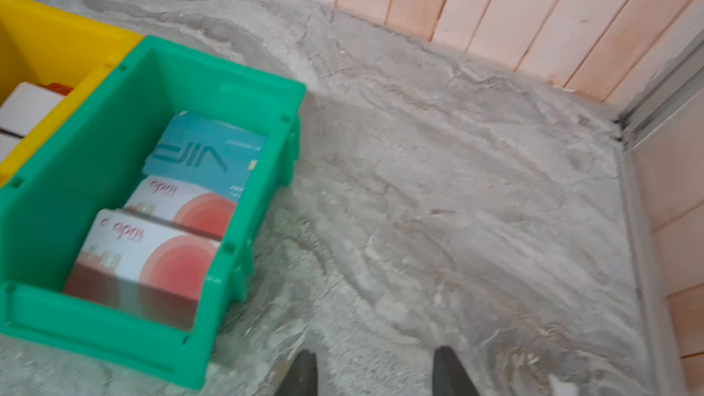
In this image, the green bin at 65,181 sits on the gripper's left.
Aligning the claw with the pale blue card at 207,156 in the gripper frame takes 12.2 centimetres left and 3.0 centimetres down.
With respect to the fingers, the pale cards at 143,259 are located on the left.
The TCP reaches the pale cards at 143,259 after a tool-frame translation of 14.4 centimetres left, 6.7 centimetres down and 11.9 centimetres forward.
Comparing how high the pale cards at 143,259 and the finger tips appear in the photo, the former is higher.
